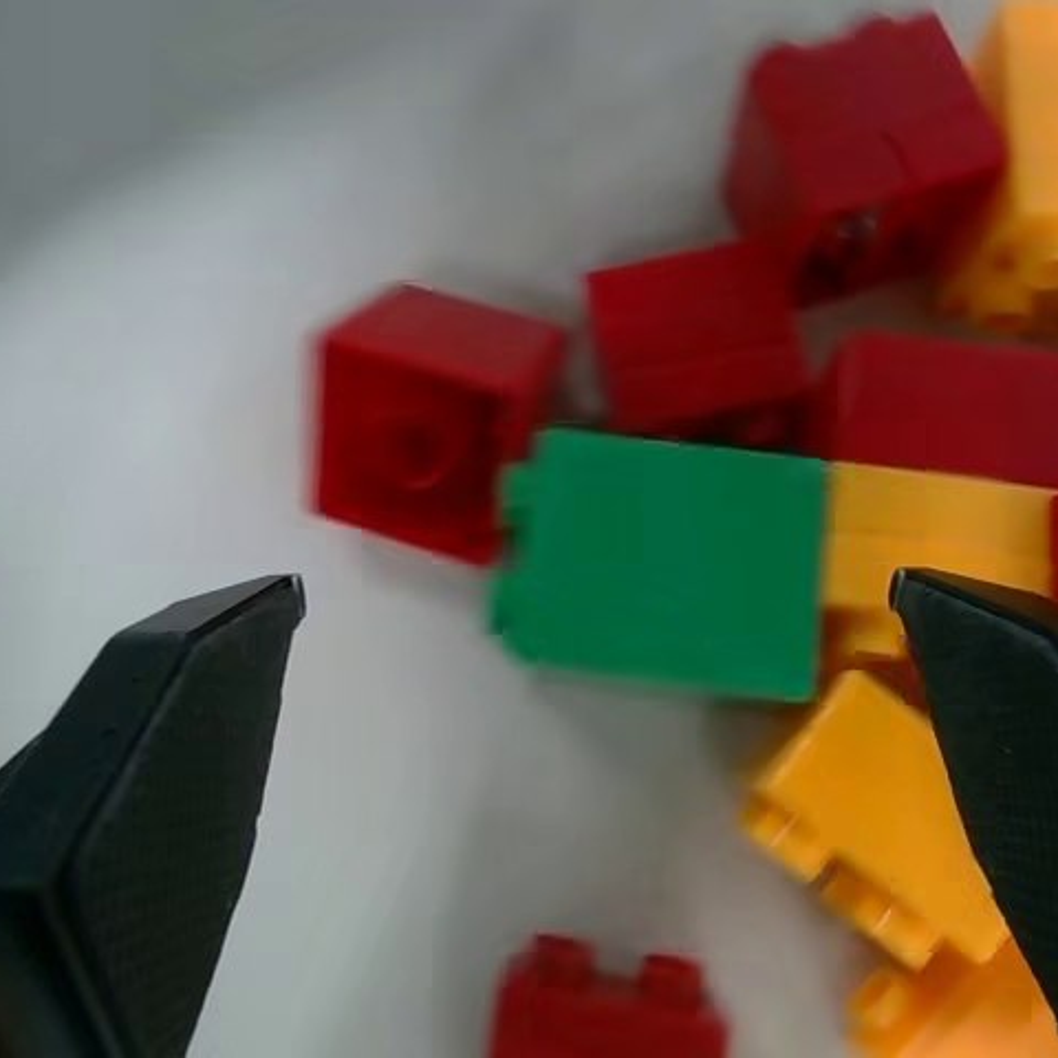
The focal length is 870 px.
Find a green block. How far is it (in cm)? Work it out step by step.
Pixel: (664, 563)
Edge pixels: (513, 545), (819, 582)
Apparent span = √((819 − 513)² + (582 − 545)²) = 308 px
True span ≈ 4.0 cm
Distance = focal length × true span / apparent span = 870 × 4.0 / 308 = 11.3 cm
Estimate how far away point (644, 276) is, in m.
0.13
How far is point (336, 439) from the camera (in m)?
0.13
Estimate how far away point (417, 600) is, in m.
0.14
